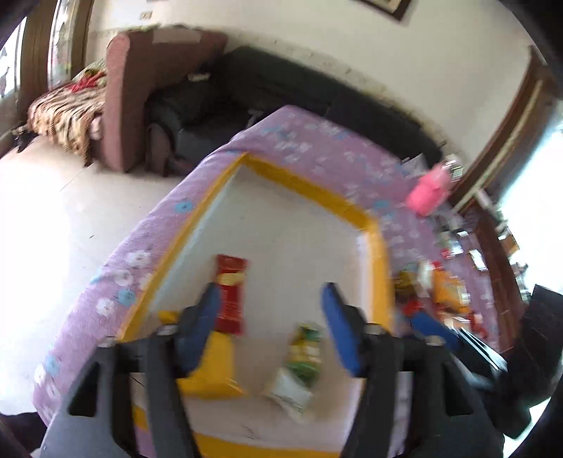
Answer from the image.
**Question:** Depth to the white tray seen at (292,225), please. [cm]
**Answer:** 29 centimeters

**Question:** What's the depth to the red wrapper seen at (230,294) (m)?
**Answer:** 0.19 meters

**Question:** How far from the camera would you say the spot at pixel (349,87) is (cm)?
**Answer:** 118 centimeters

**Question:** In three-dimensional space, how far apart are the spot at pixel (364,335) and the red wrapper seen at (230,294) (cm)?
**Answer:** 14 centimeters

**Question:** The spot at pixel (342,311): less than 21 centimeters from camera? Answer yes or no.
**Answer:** yes

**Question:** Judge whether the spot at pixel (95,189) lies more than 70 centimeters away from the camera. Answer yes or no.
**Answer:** yes

